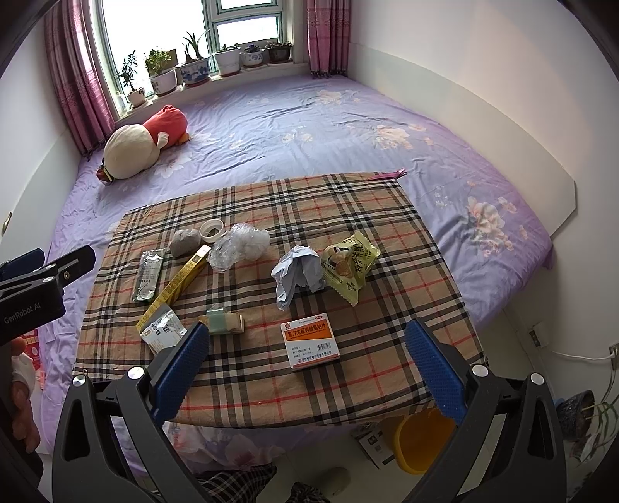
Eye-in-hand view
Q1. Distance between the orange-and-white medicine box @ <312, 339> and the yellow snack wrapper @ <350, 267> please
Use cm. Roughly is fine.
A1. 9cm.

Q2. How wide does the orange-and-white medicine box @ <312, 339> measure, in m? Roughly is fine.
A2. 0.05m.

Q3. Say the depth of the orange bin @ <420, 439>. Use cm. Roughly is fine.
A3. 56cm.

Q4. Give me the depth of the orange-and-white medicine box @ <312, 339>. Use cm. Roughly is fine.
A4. 23cm.

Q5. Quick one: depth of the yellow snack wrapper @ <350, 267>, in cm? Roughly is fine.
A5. 25cm.

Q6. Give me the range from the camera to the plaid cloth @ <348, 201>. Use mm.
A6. 378mm.

